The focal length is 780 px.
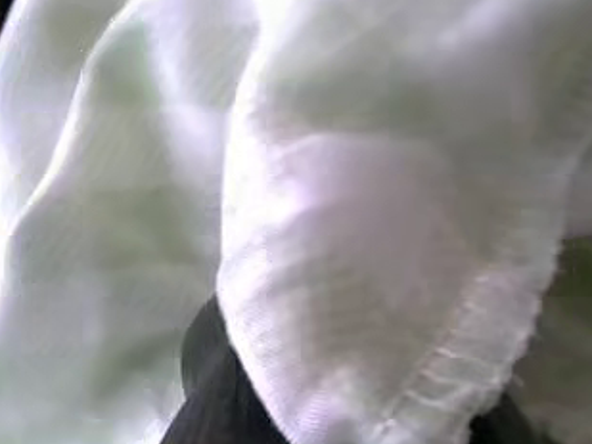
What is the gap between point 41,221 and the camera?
9.5 cm

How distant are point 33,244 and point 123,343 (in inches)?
0.92

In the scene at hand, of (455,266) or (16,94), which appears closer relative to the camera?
(455,266)

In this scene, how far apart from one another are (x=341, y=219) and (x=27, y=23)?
0.223 ft

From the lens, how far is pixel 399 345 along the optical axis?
2.41 inches

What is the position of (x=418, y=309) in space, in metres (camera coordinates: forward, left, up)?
(0.063, -0.010, -0.007)

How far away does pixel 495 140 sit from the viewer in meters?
0.068

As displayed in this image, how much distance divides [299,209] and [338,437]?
1.8 centimetres

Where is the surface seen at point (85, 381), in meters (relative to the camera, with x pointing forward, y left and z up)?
(0.110, 0.031, -0.023)

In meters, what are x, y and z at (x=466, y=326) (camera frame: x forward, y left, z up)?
(0.064, -0.014, -0.009)

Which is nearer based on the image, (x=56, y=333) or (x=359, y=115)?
(x=359, y=115)

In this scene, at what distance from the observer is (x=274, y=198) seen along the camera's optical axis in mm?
63

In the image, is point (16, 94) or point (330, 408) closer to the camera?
point (330, 408)

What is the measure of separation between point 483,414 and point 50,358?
67 mm

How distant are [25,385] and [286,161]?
6.2 cm

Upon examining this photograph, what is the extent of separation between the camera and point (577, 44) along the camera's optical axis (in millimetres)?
77

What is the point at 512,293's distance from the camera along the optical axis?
2.52 inches

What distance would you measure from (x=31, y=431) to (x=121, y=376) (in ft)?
0.051

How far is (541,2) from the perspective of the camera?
0.075 meters

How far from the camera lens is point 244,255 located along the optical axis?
62 millimetres

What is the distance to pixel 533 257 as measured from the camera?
6.6cm
